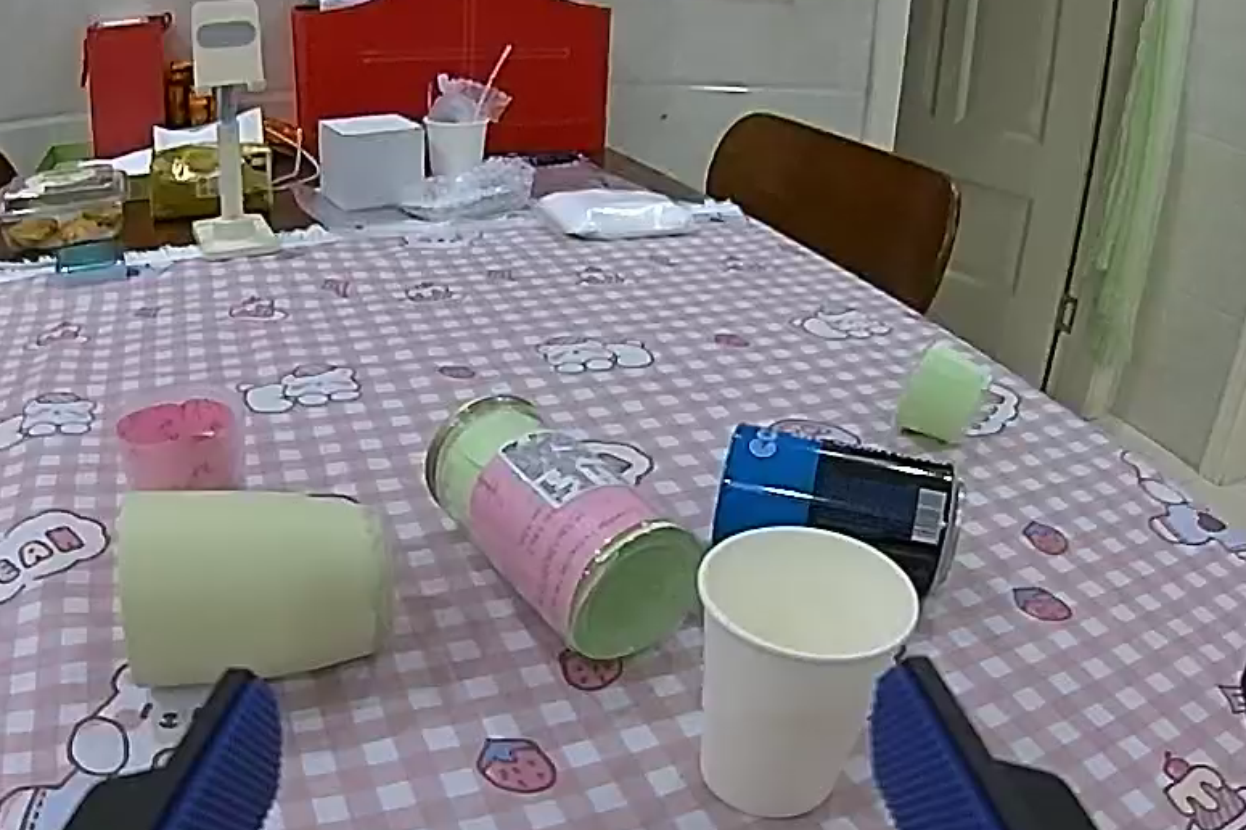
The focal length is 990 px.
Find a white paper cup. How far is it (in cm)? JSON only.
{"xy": [807, 612], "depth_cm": 34.6}
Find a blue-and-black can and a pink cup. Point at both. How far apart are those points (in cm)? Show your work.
Blue-and-black can: pixel (782, 481), depth ≈ 44.3 cm
Pink cup: pixel (182, 444), depth ≈ 42.5 cm
Offset across the image ≈ 27.2 cm
Depth offset = 44.3 − 42.5 = 1.8 cm
Total distance = √(offset across the image² + depth offset²) = √(27.2² + 1.8²) = 27.3 cm
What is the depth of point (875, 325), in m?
0.784
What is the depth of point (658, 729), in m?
0.376
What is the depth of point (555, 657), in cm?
41.4
